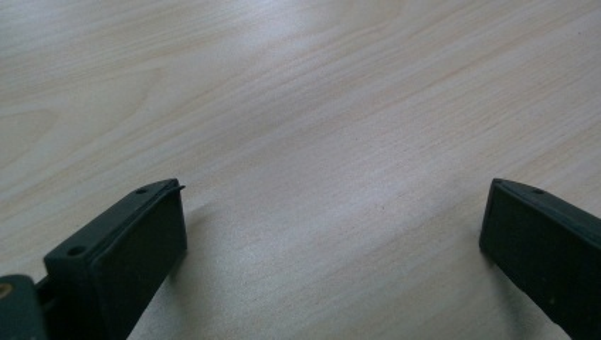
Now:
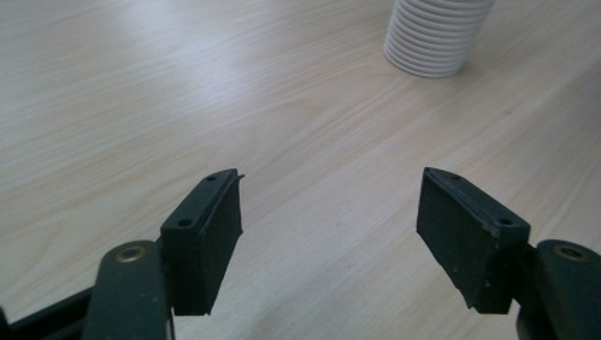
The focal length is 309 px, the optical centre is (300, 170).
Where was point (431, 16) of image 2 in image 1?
out of view
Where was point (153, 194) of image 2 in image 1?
[268, 50]
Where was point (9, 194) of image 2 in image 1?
[97, 34]
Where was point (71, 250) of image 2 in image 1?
[172, 103]
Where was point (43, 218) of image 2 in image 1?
[136, 64]
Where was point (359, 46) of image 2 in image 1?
out of view
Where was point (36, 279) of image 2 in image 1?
[134, 131]
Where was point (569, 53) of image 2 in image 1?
out of view
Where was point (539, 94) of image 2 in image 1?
out of view
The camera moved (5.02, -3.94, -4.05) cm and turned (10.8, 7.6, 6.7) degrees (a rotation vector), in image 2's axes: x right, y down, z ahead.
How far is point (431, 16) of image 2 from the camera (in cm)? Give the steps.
Match in image 1: out of view, so can't triangulate
Depth by eye ≈ 23.1 cm
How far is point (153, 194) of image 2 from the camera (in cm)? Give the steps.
Match in image 1: (268, 50)
Lens distortion: small
With the camera's turn undone = (268, 50) rotated by (-10.8, -7.6, -6.7) degrees = (218, 118)
Disparity in y = 118 − 194 = -76 px
Pixels from centre = 118 − 170 = -52 px
Depth = (focal length × move down − pixels from centre × move ahead) / disparity = (309 × (-3.94) − (-52) × (-4.05)) / (-76) = (-1217.46 − 210.6) / (-76) = -1428.06 / (-76) = 18.8 cm
